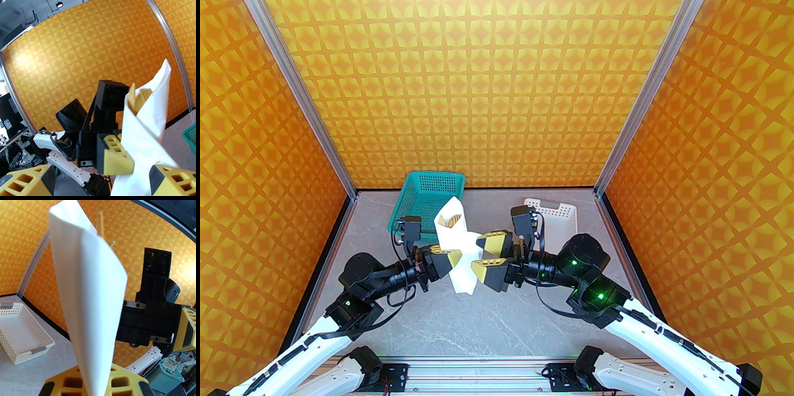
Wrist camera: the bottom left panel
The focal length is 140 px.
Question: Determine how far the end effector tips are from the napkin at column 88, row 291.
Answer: 7.0 cm

